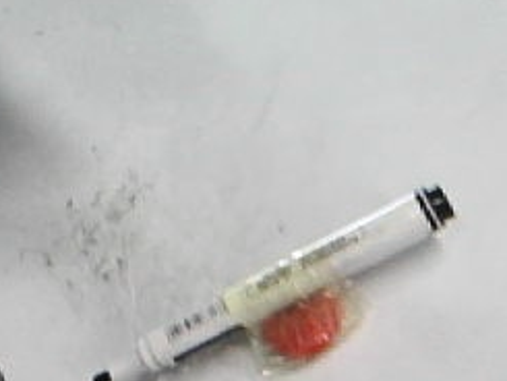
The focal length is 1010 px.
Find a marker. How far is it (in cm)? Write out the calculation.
Location: (404, 222)
Edges: (91, 380), (448, 201)
Apparent span = √((448 - 91)² + (380 - 201)²) = 399 px
Real span ≈ 13.9 cm
Distance from the camera = focal length × real span / apparent span = 1010 × 13.9 / 399 = 35.2 cm
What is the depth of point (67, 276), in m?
0.409
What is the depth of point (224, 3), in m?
0.445
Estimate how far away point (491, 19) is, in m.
0.377
